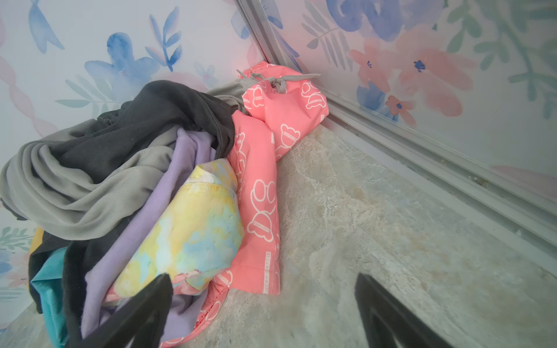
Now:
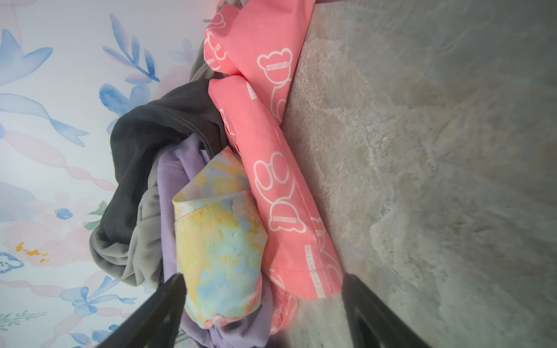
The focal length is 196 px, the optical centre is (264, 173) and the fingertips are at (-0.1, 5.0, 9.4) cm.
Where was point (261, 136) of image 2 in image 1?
[269, 167]
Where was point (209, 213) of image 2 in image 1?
[222, 191]
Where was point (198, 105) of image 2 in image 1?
[224, 118]
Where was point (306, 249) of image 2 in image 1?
[267, 254]
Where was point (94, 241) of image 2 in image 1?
[44, 154]
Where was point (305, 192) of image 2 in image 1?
[278, 216]
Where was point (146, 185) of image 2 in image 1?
[150, 141]
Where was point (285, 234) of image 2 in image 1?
[254, 238]
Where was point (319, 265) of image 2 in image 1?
[272, 268]
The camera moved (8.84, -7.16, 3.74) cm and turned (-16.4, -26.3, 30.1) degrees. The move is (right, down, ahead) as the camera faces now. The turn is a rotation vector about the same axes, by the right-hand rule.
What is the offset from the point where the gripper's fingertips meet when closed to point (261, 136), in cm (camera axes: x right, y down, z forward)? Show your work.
In image 1: (269, 167)
Lens distortion: small
Without the rotation = (269, 167) rotated by (16.4, 26.3, -30.1) degrees = (345, 78)
Parallax in x = 345 - 261 = 84 px
Pixels from centre = 345 - 264 = 81 px
Depth = (focal length * move right - pixels from centre * move ahead) / parallax = (196 * 8.84 - 81 * 3.74) / 84 = (1732.64 - 302.94) / 84 = 1429.7 / 84 = 17.0 cm
Right of the camera = (x - centre x) * depth / focal length = (261 - 264) * 17.0 / 196 = -0.3 cm
Down from the camera = (y - centre y) * depth / focal length = (136 - 173) * 17.0 / 196 = -3.2 cm
From the fingertips = (right, down, depth) - fingertips = (-0.3, -3.2, 17.0) - (-0.1, 5.0, 9.4) = (-0.2, -8.2, 7.6) cm
Between the fingers? no
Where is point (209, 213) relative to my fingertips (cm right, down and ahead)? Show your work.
In image 1: (222, 191)
Lens distortion: small
Without the rotation = (222, 191) rotated by (16.4, 26.3, -30.1) degrees = (310, 131)
Parallax in x = 310 - 209 = 101 px
Pixels from centre = 310 - 264 = 46 px
Depth = (focal length * move right - pixels from centre * move ahead) / parallax = (196 * 8.84 - 46 * 3.74) / 101 = (1732.64 - 172.04) / 101 = 1560.6 / 101 = 15.5 cm
Right of the camera: about -4.3 cm
Down from the camera: about 2.9 cm
From the fingertips = (right, down, depth) - fingertips = (-4.3, 2.9, 15.5) - (-0.1, 5.0, 9.4) = (-4.2, -2.1, 6.1) cm
Between the fingers? no
